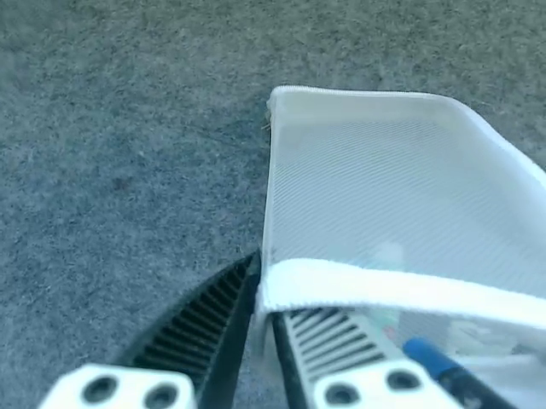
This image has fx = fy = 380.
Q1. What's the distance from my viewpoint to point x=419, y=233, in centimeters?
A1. Approx. 21.6 cm.

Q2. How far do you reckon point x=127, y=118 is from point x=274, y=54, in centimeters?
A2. Approx. 12.3 cm.

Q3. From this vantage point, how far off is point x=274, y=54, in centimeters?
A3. Approx. 29.8 cm.

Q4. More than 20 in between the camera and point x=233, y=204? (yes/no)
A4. No.

